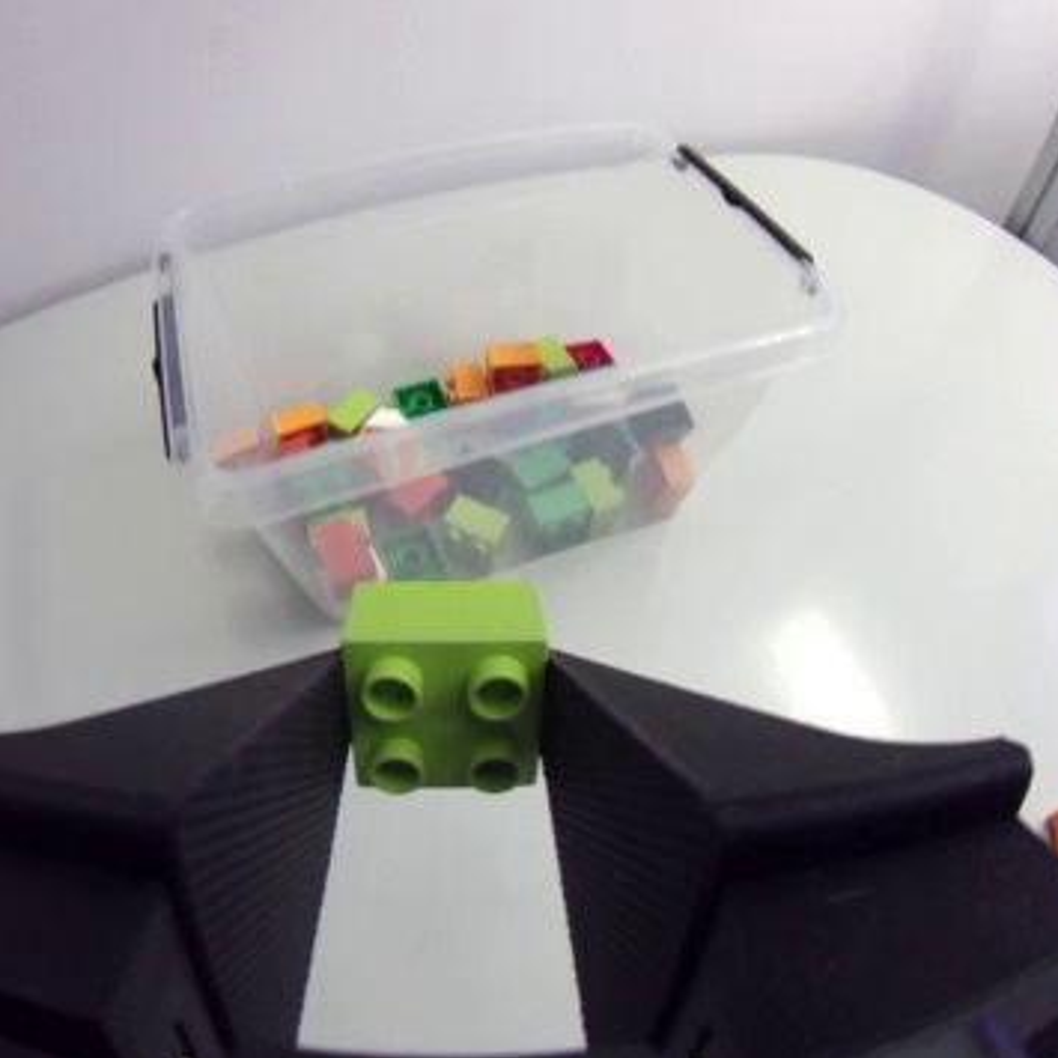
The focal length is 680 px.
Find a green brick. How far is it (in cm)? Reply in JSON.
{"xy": [445, 689], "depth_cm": 9.9}
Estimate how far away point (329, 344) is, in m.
0.384
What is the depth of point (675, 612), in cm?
36.4
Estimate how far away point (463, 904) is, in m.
0.280
